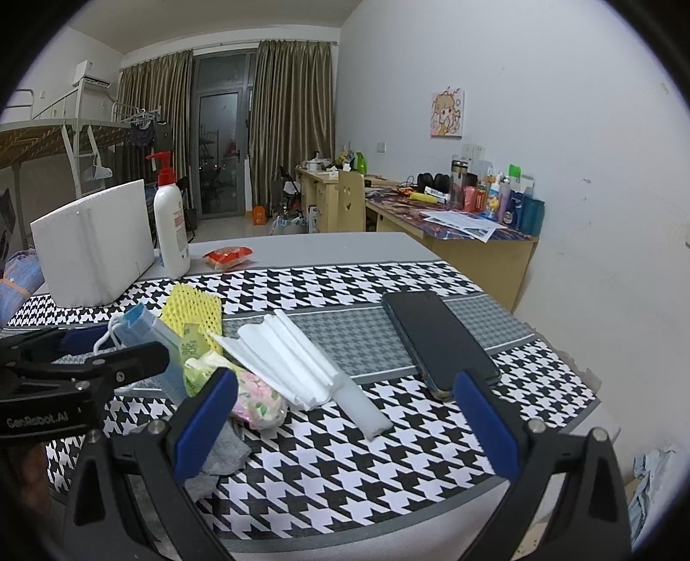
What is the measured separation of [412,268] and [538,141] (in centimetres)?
89.5

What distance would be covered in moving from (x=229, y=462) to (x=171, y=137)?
4.001m

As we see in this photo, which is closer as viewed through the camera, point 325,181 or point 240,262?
point 240,262

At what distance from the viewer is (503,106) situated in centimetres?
79.9

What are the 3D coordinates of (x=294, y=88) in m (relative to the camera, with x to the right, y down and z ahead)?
(-0.703, -2.858, 2.809)

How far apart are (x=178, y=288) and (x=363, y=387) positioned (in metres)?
0.231

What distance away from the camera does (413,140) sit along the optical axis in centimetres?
156.0

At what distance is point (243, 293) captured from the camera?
0.331m

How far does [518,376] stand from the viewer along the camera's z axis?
0.219 meters

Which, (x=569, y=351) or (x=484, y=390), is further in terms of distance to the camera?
(x=569, y=351)

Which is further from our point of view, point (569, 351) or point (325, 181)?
point (325, 181)

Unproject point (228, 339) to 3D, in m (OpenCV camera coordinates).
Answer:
(-0.110, 0.043, 0.231)

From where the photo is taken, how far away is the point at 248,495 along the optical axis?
121mm

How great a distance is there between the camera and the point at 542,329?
0.835 meters

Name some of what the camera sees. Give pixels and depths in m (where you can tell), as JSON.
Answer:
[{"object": "dark phone", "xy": [436, 341], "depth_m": 0.247}, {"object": "white foam block", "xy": [95, 250]}, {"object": "red-capped lotion bottle", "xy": [173, 229], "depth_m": 0.321}, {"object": "pleated white foam sheet", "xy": [293, 358], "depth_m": 0.221}, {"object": "red snack packet", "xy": [227, 257], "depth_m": 0.377}]

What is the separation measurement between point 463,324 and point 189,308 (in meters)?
0.318

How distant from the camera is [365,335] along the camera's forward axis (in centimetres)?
27.2

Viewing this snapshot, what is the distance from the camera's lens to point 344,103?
277.4 centimetres
